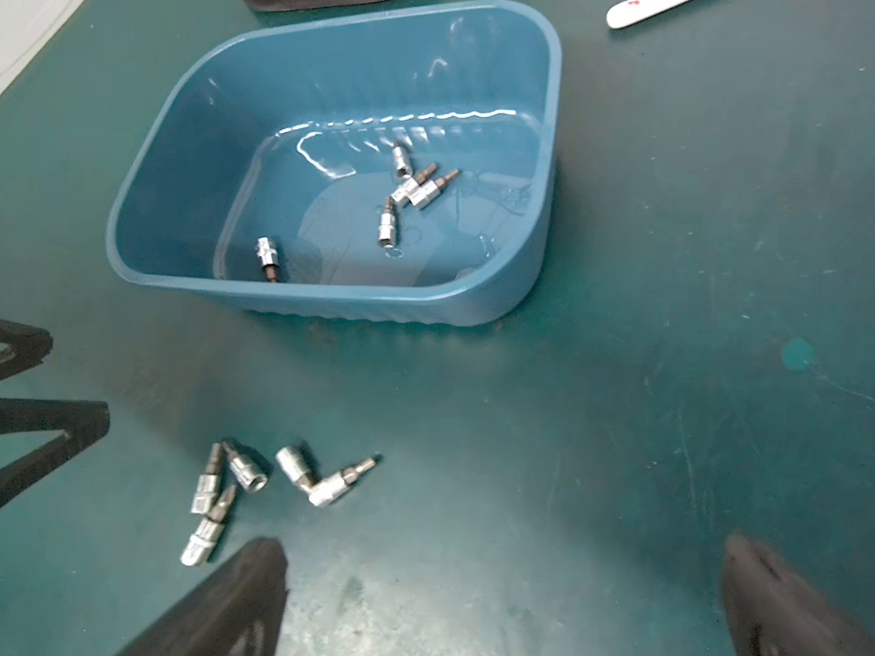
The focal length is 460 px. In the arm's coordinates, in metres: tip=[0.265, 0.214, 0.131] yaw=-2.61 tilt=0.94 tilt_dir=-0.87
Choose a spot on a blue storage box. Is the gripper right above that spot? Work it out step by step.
Blue storage box: pixel (266, 151)
Going straight down, the gripper lands at: (564, 564)
Offset right in the picture ≈ -0.200 m
Offset up in the picture ≈ 0.253 m
Picture right, in the arm's axes = (cos(yaw), sin(yaw)) = (cos(-2.61), sin(-2.61)) = (-0.862, -0.507)
Picture up, in the arm's axes = (-sin(yaw), cos(yaw)) = (0.507, -0.862)
Move = offset right × picture right + offset up × picture up = -0.200 × (-0.862, -0.507) + 0.253 × (0.507, -0.862) = (0.301, -0.117) m
Target = tip + move = (0.265, 0.214) + (0.301, -0.117) = (0.566, 0.097) m
Distance to move = √(0.301² + (-0.117)²) = 0.323 m
Lined up (within 0.02 m)? 0.323 ≥ 0.02, so no
